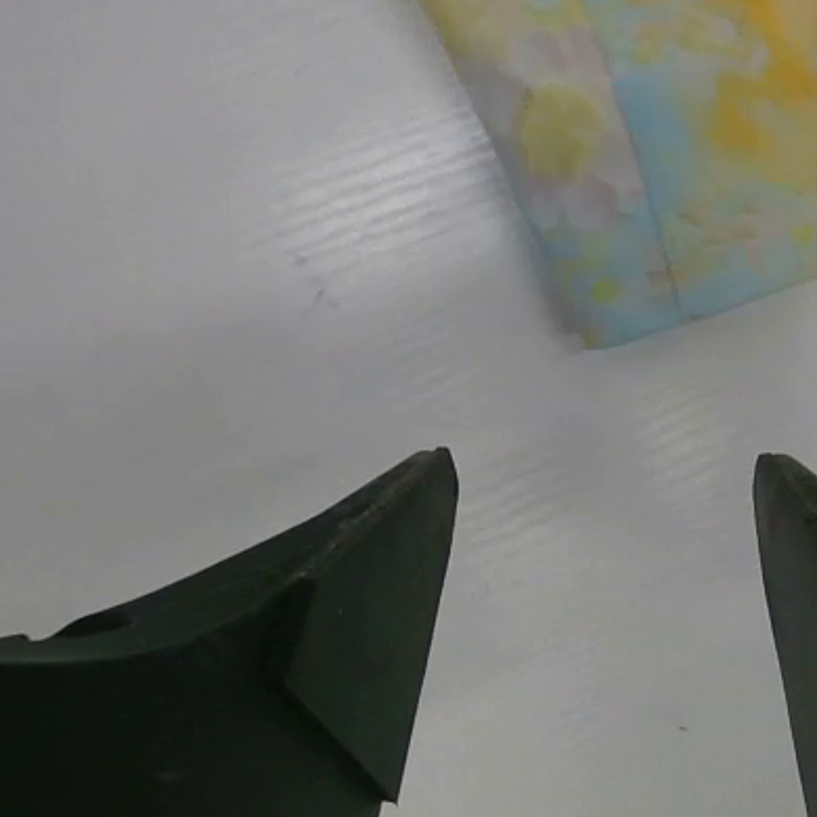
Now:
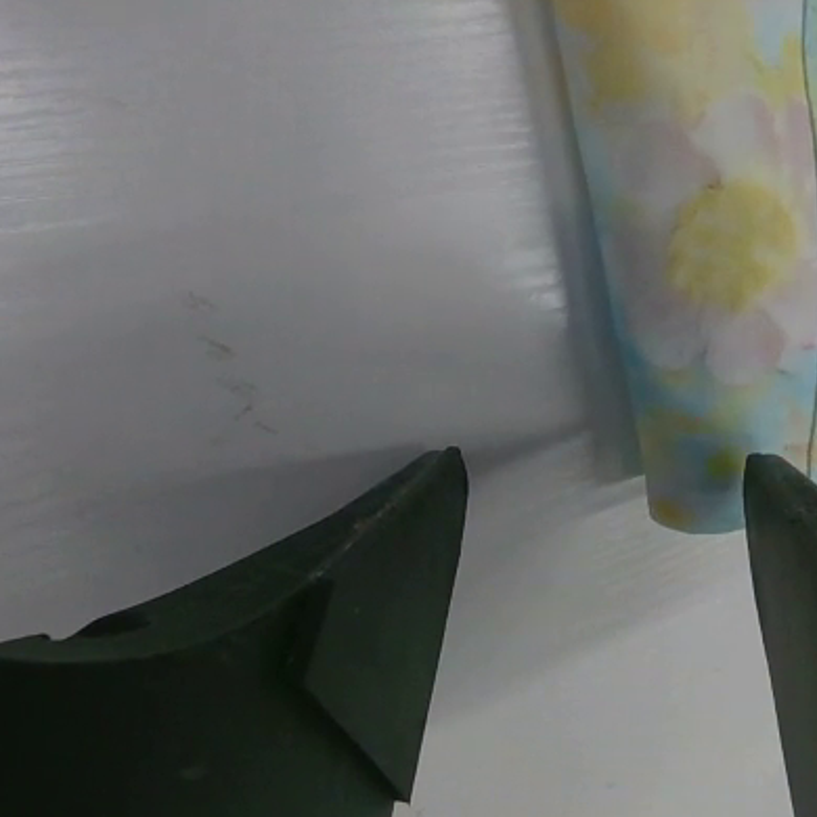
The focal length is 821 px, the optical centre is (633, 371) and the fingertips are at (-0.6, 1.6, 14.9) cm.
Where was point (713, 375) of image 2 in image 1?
[575, 226]
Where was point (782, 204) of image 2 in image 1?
[579, 96]
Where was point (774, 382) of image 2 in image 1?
[619, 223]
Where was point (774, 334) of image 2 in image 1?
[605, 188]
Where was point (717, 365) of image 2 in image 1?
[574, 219]
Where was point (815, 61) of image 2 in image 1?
out of view
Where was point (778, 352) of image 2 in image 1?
[614, 201]
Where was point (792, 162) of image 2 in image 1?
[582, 67]
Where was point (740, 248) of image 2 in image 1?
[559, 133]
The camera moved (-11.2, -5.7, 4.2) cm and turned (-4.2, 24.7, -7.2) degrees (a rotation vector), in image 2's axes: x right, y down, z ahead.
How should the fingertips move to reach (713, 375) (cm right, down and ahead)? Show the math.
In image 1: (575, 226)
Lens distortion: small
Without the rotation = (575, 226) rotated by (4.2, -24.7, 7.2) degrees = (206, 107)
Parallax in x = 206 - 713 = -507 px
Pixels from centre = 206 - 633 = -427 px
Depth = (focal length × move right - pixels from centre × move ahead) / parallax = (821 × (-11.2) - (-427) × 4.2) / (-507) = (-9195.2 - (-1793.4)) / (-507) = -7401.8 / (-507) = 14.6 cm
Right of the camera = (x - centre x) × depth / focal length = (713 - 633) × 14.6 / 821 = 1.4 cm
Down from the camera = (y - centre y) × depth / focal length = (375 - 371) × 14.6 / 821 = 0.1 cm
From the fingertips = (right, down, depth) - fingertips = (1.4, 0.1, 14.6) - (-0.6, 1.6, 14.9) = (2.0, -1.5, -0.3) cm
If I closed now, would that point be between the fingertips? maybe
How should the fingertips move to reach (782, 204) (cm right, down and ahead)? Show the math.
In image 1: (579, 96)
Lens distortion: small
Without the rotation = (579, 96) rotated by (4.2, -24.7, 7.2) degrees = (229, -43)
Parallax in x = 229 - 782 = -553 px
Pixels from centre = 229 - 633 = -404 px
Depth = (focal length × move right - pixels from centre × move ahead) / parallax = (821 × (-11.2) - (-404) × 4.2) / (-553) = (-9195.2 - (-1696.8)) / (-553) = -7498.4 / (-553) = 13.6 cm
Right of the camera = (x - centre x) × depth / focal length = (782 - 633) × 13.6 / 821 = 2.5 cm
Down from the camera = (y - centre y) × depth / focal length = (204 - 371) × 13.6 / 821 = -2.8 cm
From the fingertips = (right, down, depth) - fingertips = (2.5, -2.8, 13.6) - (-0.6, 1.6, 14.9) = (3.1, -4.4, -1.3) cm
If I closed now, would that point be between the fingertips? no
